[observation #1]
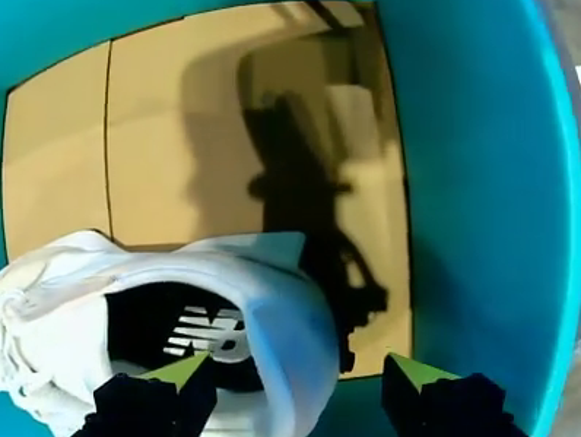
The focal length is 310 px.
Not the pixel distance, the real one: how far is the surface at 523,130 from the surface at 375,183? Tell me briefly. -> Straight line: 4.7 inches.
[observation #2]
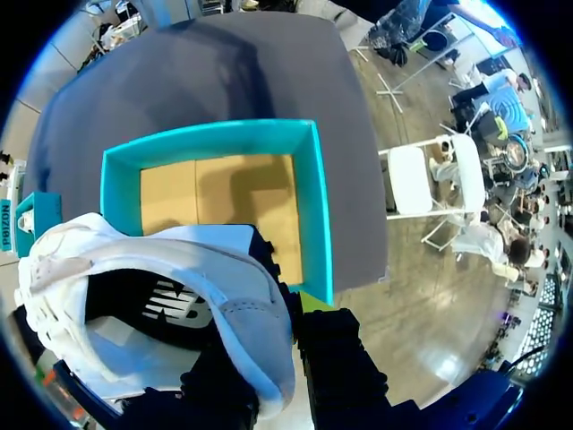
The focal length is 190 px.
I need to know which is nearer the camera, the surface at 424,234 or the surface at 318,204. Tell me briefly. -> Closer: the surface at 318,204
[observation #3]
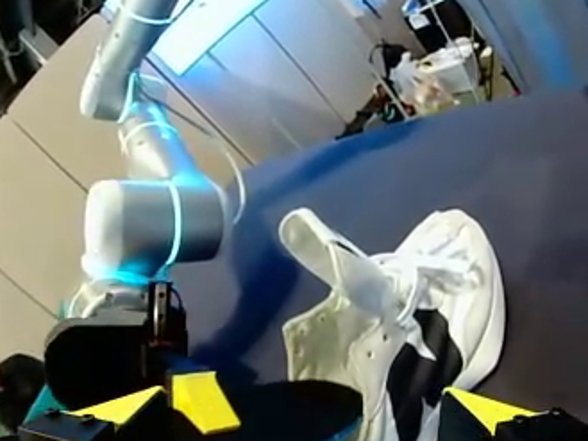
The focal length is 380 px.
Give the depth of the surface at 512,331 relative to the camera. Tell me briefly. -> Looks like 9.8 inches.
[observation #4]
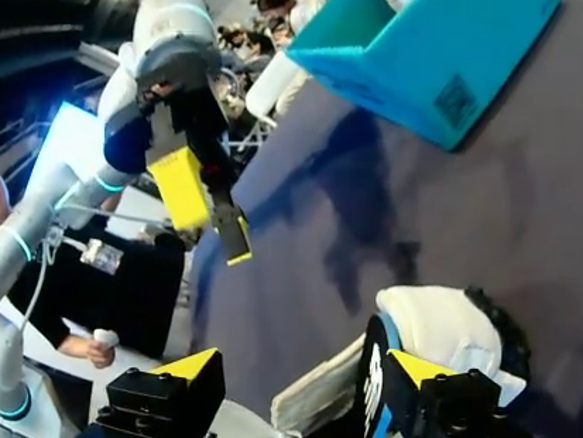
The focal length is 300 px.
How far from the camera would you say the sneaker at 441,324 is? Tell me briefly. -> The camera is 4.4 inches from the sneaker at 441,324.
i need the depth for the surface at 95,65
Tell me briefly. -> Its depth is about 196.8 inches.
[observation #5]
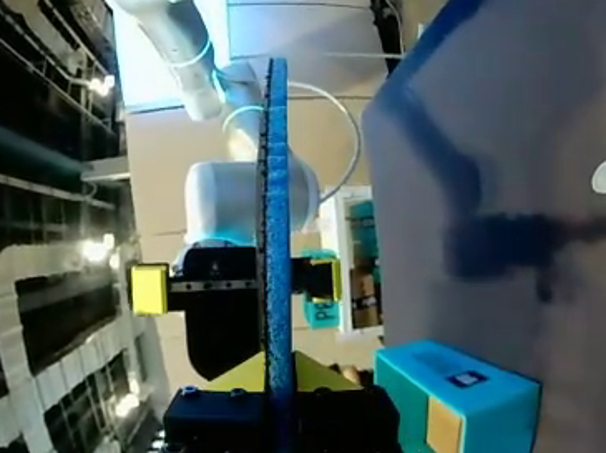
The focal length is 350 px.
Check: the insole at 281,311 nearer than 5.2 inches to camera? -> Yes
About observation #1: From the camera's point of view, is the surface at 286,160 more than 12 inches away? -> No
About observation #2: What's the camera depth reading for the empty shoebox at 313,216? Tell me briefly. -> Maybe 12.1 inches.
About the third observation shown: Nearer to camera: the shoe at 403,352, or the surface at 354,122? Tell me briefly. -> Should be the shoe at 403,352.
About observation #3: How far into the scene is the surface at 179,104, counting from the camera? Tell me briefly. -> It's about 83.9 inches away.
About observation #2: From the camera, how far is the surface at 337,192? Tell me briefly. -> Estimated at 16.6 inches.
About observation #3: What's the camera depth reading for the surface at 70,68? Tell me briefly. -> It's 72.9 inches away.
